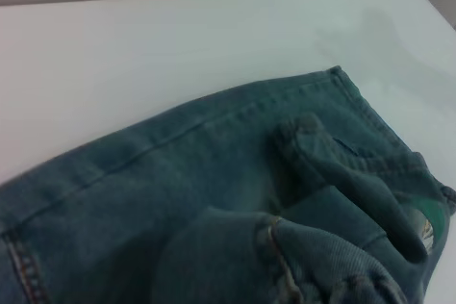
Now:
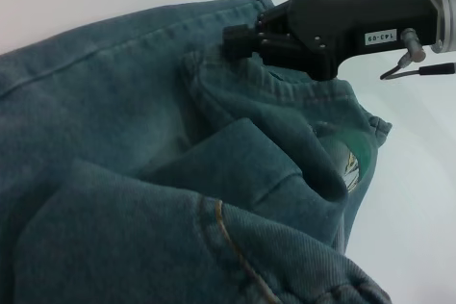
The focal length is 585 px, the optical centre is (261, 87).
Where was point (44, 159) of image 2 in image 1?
[164, 215]
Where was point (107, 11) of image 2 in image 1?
[208, 86]
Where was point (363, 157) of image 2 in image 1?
[437, 224]
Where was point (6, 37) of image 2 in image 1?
[131, 110]
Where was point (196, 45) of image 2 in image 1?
[283, 117]
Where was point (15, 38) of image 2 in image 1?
[139, 111]
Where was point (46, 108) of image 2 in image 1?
[164, 171]
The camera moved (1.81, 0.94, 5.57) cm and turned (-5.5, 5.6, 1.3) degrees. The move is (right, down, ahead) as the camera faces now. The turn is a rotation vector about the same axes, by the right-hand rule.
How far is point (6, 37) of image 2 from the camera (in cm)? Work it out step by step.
In image 1: (131, 110)
Lens distortion: small
Corrected for the turn = (131, 110) rotated by (5.5, -5.6, -1.3) degrees = (69, 57)
Disparity in x = 69 - 6 = 63 px
Pixels from centre = 69 - 261 = -192 px
Depth = (focal length · move right - pixels from centre · move ahead) / disparity = (585 · 1.81 - (-192) · 5.57) / 63 = (1058.85 - (-1069.44)) / 63 = 2128.29 / 63 = 33.8 cm
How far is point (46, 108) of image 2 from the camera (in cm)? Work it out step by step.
In image 1: (164, 171)
Lens distortion: small
Corrected for the turn = (164, 171) rotated by (5.5, -5.6, -1.3) degrees = (107, 118)
Disparity in x = 107 - 46 = 61 px
Pixels from centre = 107 - 261 = -154 px
Depth = (focal length · move right - pixels from centre · move ahead) / disparity = (585 · 1.81 - (-154) · 5.57) / 61 = (1058.85 - (-857.78)) / 61 = 1916.63 / 61 = 31.4 cm
